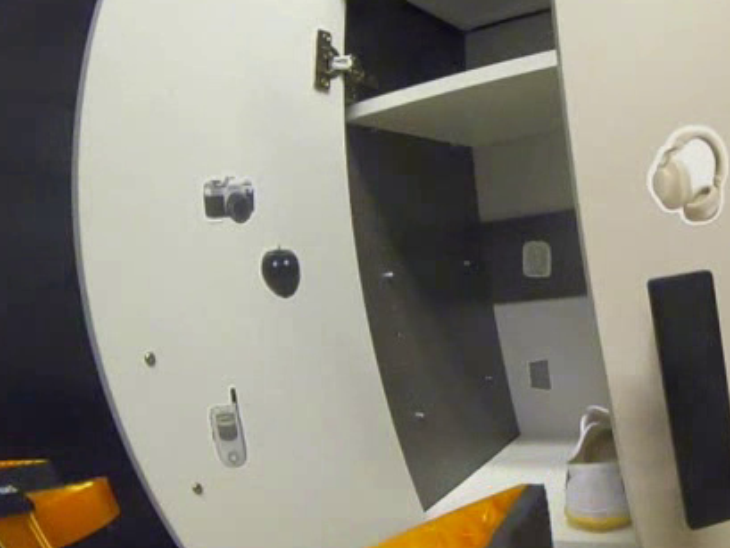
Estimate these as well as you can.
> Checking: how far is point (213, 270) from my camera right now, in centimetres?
40.4 centimetres
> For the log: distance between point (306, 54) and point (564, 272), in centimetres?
43.7 centimetres
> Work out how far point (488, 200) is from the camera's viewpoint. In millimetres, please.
753 millimetres
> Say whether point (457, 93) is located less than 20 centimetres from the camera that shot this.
no
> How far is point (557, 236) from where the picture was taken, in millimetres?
695 millimetres
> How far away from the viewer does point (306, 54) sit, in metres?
0.484 metres
